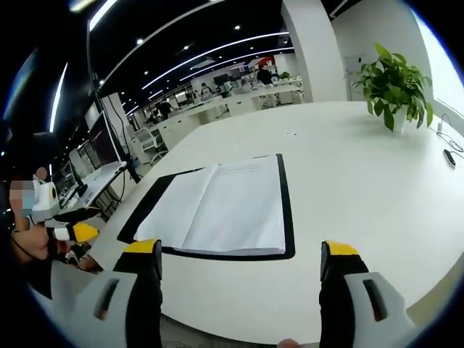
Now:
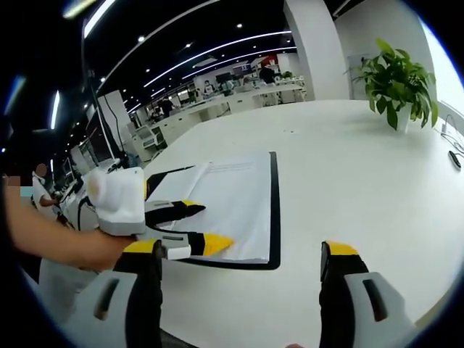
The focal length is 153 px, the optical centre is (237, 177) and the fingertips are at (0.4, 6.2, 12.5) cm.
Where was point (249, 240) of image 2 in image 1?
[263, 235]
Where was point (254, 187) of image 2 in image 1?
[265, 187]
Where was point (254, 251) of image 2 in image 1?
[270, 243]
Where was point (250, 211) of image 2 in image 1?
[262, 209]
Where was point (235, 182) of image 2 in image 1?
[247, 183]
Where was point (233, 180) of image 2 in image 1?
[244, 181]
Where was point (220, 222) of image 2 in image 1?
[233, 220]
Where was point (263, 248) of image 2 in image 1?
[278, 240]
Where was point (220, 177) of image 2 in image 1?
[231, 179]
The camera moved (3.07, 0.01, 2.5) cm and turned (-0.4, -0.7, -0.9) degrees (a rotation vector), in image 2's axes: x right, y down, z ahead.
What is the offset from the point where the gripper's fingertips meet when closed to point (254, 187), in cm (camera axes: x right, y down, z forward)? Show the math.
Match in image 1: (265, 187)
Lens distortion: small
Without the rotation = (265, 187) rotated by (0.4, 0.7, 0.9) degrees = (267, 186)
Parallax in x = 267 - 254 = 13 px
Pixels from centre = 267 - 237 = 30 px
Depth = (focal length × move right - pixels from centre × move ahead) / parallax = (153 × 3.07 - 30 × 2.5) / 13 = (469.71 - 75) / 13 = 394.71 / 13 = 30.4 cm
Right of the camera = (x - centre x) × depth / focal length = (254 - 237) × 30.4 / 153 = 3.4 cm
Down from the camera = (y - centre y) × depth / focal length = (187 - 177) × 30.4 / 153 = 2.0 cm
Offset = (right, down, depth) - fingertips = (3.4, 2.0, 30.4) - (0.4, 6.2, 12.5) = (3.0, -4.2, 17.9) cm
Between the fingers? no
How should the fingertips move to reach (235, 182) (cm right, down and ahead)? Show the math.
Match in image 1: (247, 183)
Lens distortion: too large to triangulate
Estimated depth ≈ 34.2 cm
Right of the camera = (x - centre x) × depth / focal length = (235 - 237) × 34.2 / 153 = -0.4 cm
Down from the camera = (y - centre y) × depth / focal length = (182 - 177) × 34.2 / 153 = 1.1 cm
Offset = (right, down, depth) - fingertips = (-0.4, 1.1, 34.2) - (0.4, 6.2, 12.5) = (-0.8, -5.1, 21.7) cm
Between the fingers? no
